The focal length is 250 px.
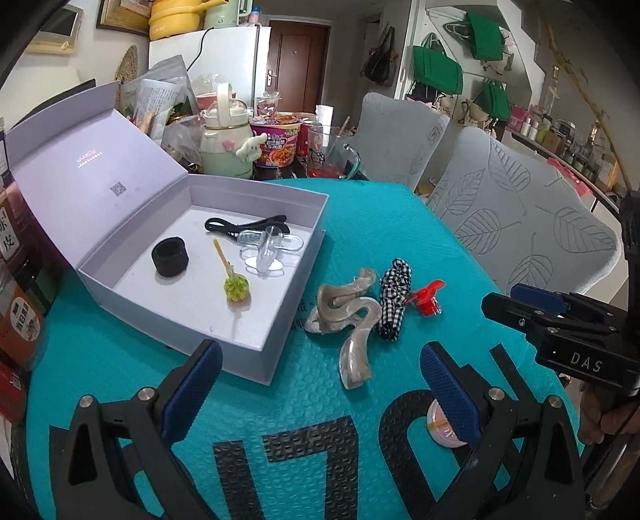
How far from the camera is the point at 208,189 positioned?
0.323 m

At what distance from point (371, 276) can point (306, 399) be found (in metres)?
0.131

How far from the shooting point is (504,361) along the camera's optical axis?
20.4 centimetres

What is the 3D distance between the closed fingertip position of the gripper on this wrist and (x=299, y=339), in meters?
0.090

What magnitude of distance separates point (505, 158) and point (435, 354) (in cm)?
53.3

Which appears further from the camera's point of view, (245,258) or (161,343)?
(245,258)

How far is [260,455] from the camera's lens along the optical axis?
137mm

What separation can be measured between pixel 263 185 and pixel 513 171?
1.632 feet

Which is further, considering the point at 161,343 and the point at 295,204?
the point at 295,204

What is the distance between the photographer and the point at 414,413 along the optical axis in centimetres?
17.0

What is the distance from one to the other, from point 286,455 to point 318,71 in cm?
424.2

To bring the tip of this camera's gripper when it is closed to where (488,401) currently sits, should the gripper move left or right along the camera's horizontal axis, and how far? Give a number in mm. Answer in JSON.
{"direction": "right", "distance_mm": 58}

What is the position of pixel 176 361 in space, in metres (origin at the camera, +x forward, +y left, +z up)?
(0.179, 0.125, -0.080)

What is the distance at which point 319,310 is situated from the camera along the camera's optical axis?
0.621 feet

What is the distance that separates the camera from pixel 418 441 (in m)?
0.151

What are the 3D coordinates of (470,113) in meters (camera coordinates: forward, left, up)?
(1.607, -1.411, 1.466)

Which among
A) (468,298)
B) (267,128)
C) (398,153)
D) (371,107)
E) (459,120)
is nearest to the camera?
(468,298)

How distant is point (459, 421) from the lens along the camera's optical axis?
6.5 cm

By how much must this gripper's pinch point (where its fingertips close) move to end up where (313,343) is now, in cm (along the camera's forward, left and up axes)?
(8.2, 0.5, -3.0)

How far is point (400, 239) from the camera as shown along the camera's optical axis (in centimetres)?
33.9

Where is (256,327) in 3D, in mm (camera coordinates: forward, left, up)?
(215, 57, -52)

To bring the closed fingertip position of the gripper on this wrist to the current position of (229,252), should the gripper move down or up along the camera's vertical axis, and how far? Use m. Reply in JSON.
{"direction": "up", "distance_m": 0.056}

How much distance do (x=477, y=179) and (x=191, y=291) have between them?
55.7 centimetres

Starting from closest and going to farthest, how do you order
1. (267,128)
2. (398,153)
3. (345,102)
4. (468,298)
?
1. (468,298)
2. (267,128)
3. (398,153)
4. (345,102)

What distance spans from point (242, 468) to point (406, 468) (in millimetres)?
123

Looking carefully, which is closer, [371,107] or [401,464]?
[401,464]

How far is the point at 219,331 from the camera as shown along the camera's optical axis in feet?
0.676
